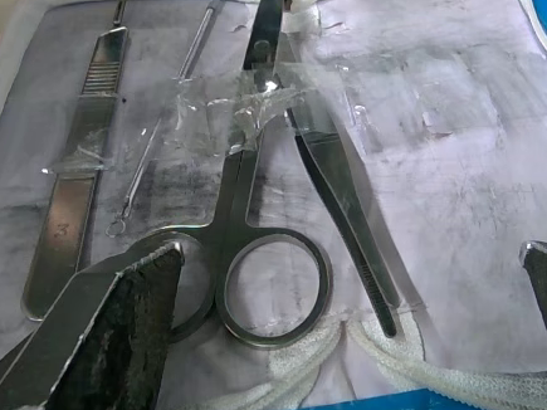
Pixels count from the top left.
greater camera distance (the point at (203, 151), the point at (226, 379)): The point at (203, 151)
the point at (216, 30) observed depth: 15.2 cm
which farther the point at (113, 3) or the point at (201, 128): The point at (113, 3)
